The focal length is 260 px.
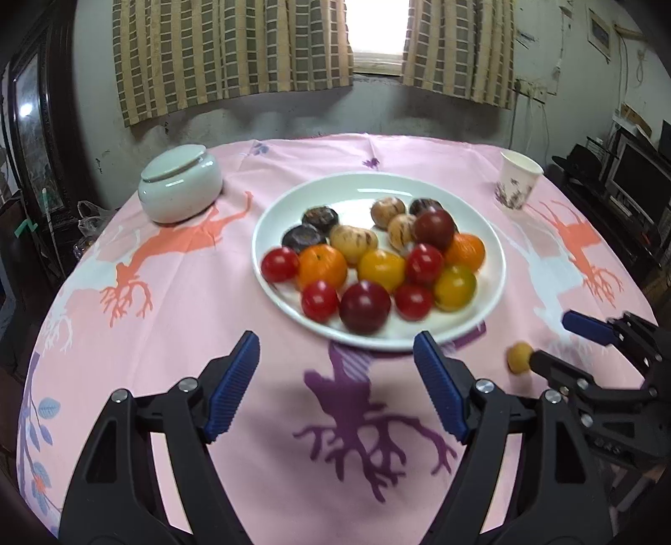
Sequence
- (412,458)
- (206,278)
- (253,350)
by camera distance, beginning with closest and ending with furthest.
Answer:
(253,350), (412,458), (206,278)

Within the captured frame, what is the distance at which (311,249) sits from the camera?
0.213 metres

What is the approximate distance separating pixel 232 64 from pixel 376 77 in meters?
0.505

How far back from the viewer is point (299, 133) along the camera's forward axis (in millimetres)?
894

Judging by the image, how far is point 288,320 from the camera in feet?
0.692

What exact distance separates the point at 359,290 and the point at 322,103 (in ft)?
2.926

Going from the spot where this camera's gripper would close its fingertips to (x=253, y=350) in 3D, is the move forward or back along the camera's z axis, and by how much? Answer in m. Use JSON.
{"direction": "back", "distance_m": 0.023}

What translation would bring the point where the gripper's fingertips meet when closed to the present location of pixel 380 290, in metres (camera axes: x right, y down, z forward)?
(0.032, -0.017, 0.051)

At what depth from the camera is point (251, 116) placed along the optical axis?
827 millimetres

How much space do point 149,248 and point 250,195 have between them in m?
0.162

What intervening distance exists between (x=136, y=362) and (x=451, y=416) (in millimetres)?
245

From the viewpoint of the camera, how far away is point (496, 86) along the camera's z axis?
0.620 metres

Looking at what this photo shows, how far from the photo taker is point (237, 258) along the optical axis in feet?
0.857

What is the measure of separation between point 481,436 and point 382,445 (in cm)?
11.6

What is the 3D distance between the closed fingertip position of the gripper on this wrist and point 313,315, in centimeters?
4.8

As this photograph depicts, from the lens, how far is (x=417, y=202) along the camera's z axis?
0.957 feet

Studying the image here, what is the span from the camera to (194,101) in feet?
2.326

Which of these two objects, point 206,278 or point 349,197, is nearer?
point 206,278

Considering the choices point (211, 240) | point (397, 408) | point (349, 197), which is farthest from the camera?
point (349, 197)

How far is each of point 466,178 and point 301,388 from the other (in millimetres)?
408

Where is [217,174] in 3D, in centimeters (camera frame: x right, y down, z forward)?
(-17.6, -13.7, 34.1)

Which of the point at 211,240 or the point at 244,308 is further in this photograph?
the point at 211,240

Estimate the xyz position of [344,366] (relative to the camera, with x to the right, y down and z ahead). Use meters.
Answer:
(0.007, 0.075, 0.183)

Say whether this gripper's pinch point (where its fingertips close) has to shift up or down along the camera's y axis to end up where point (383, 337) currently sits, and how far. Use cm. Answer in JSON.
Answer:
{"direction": "down", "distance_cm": 2.0}

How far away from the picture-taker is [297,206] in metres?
0.299

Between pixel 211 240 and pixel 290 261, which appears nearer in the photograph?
pixel 290 261

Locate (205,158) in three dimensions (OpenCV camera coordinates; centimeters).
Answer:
(-19.1, -15.7, 32.1)
